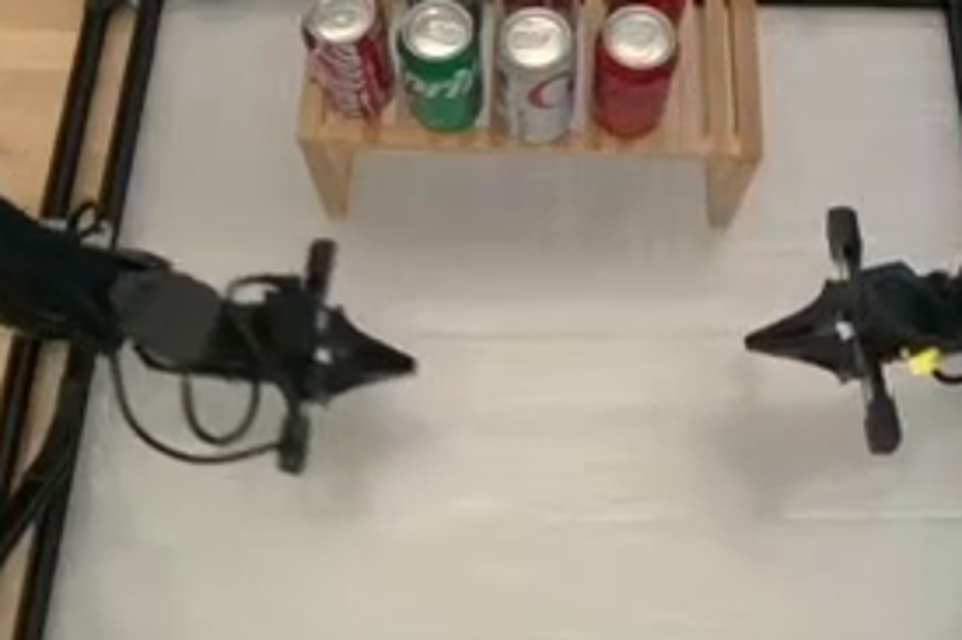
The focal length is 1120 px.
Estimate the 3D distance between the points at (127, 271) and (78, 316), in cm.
4.9
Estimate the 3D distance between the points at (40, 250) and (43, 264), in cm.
1.1
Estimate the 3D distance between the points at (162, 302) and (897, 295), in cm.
51.0
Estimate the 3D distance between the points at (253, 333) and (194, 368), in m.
0.054
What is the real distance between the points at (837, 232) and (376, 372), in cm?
37.4
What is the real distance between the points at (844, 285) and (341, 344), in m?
0.395
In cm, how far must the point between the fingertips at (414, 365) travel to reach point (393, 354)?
2.1
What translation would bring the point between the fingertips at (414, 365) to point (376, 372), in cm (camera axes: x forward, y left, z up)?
-2.0, 2.8, -0.2
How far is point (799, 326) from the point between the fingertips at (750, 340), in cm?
3.9
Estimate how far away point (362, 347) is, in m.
0.890
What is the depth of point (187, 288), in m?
0.788
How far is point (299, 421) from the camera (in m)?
0.832
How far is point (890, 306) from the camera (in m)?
0.762
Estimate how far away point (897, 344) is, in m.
0.759
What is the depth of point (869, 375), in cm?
82.2
